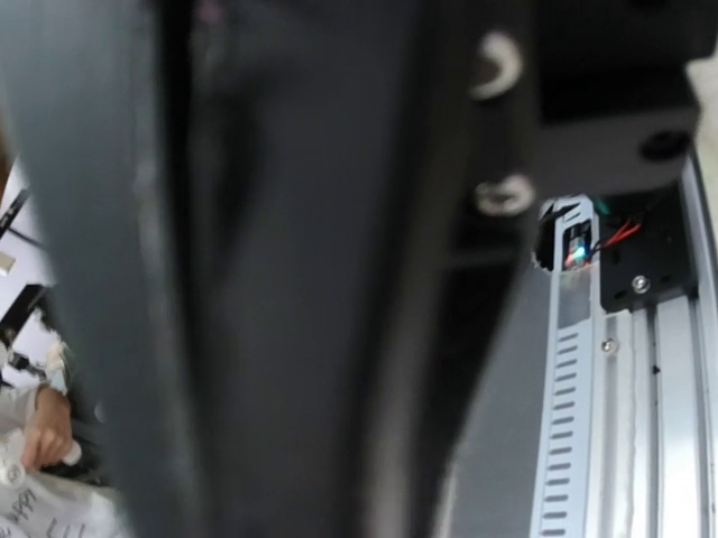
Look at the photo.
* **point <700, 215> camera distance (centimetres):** 36.0
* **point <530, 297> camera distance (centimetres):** 46.0
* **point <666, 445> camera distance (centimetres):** 29.8
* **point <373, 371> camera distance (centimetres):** 3.2
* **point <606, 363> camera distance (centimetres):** 36.3
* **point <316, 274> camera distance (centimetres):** 3.2
